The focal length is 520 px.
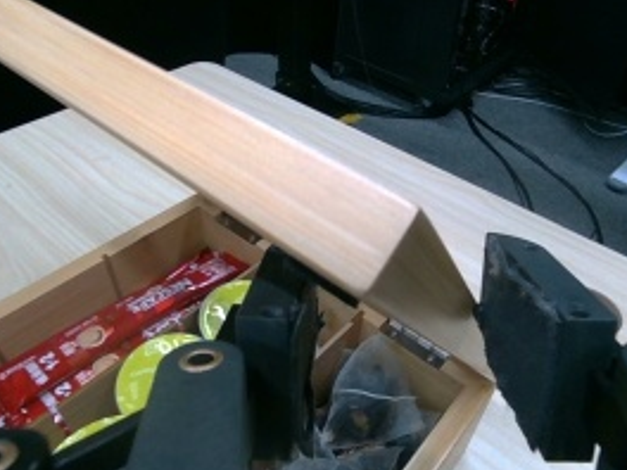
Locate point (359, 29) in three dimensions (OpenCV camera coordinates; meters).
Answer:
(0.164, -0.715, 1.791)

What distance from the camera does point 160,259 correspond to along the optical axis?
0.346 meters

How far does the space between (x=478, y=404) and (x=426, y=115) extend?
1.701 meters

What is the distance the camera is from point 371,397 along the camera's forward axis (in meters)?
0.250

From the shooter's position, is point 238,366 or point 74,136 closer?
point 238,366

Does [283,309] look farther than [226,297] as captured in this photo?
No

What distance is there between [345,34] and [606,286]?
161.2 cm

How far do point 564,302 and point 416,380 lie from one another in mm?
217

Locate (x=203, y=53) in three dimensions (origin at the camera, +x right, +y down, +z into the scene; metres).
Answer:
(-0.312, -0.520, 1.509)

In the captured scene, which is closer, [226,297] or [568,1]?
[226,297]

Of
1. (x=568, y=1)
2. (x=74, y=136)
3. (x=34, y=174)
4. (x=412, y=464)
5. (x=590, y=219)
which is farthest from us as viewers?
(x=568, y=1)

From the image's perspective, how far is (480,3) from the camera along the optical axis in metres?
1.718

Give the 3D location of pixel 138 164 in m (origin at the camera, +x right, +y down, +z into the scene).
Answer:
(-0.167, -0.067, 0.513)

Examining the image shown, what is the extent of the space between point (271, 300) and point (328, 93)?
6.159 feet

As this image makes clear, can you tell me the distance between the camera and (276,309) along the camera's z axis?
7.3cm

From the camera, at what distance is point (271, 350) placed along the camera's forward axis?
72 millimetres

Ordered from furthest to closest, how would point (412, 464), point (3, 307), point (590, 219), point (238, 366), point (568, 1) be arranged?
1. point (568, 1)
2. point (590, 219)
3. point (3, 307)
4. point (412, 464)
5. point (238, 366)

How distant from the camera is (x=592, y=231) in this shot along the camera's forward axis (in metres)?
1.412

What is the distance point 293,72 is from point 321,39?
0.244 m

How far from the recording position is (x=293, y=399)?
0.074 metres

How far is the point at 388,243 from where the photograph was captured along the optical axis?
6.4cm

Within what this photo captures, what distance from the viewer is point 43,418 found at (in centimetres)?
24.2

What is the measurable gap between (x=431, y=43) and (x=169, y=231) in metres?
1.562
